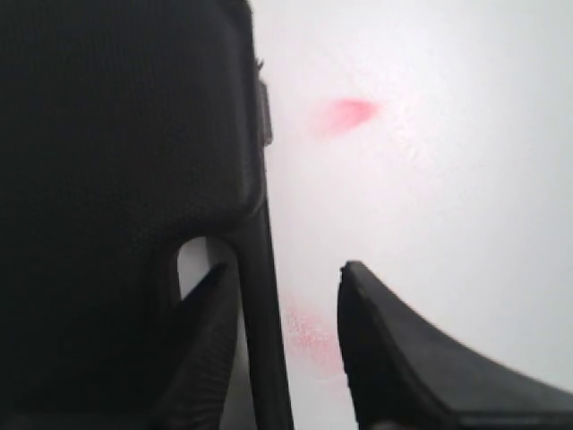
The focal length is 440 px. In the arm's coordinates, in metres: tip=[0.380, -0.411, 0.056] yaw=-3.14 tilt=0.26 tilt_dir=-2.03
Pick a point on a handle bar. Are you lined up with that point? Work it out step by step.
Handle bar: pixel (267, 322)
Spot straight below the gripper: (277, 271)
Offset right in the image: about -0.004 m
Offset up in the image: about -0.018 m
Image right, in the arm's axes = (cos(yaw), sin(yaw)) = (cos(-3.14), sin(-3.14)) = (-1.000, -0.002)
Image up, in the arm's axes = (-sin(yaw), cos(yaw)) = (0.002, -1.000)
Move = offset right * image right + offset up * image up = -0.004 * (-1.000, -0.002) + (-0.018) * (0.002, -1.000) = (0.004, 0.018) m
Target = tip + move = (0.380, -0.411) + (0.004, 0.018) = (0.384, -0.393) m
Length of the move = sqrt(0.004^2 + 0.018^2) = 0.018 m
Lined up (within 0.02 m)? 0.018 < 0.02, so yes
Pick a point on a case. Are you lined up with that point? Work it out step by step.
Case: pixel (116, 160)
Spot straight below the gripper: (277, 271)
Offset right in the image: about -0.050 m
Offset up in the image: about 0.039 m
Image right, in the arm's axes = (cos(yaw), sin(yaw)) = (cos(-3.14), sin(-3.14)) = (-1.000, -0.002)
Image up, in the arm's axes = (-sin(yaw), cos(yaw)) = (0.002, -1.000)
Move = offset right * image right + offset up * image up = -0.050 * (-1.000, -0.002) + 0.039 * (0.002, -1.000) = (0.050, -0.039) m
Target = tip + move = (0.380, -0.411) + (0.050, -0.039) = (0.430, -0.450) m
Length of the move = sqrt(0.050^2 + (-0.039)^2) = 0.063 m
Lined up (within 0.02 m)? 0.063 >= 0.02, so no
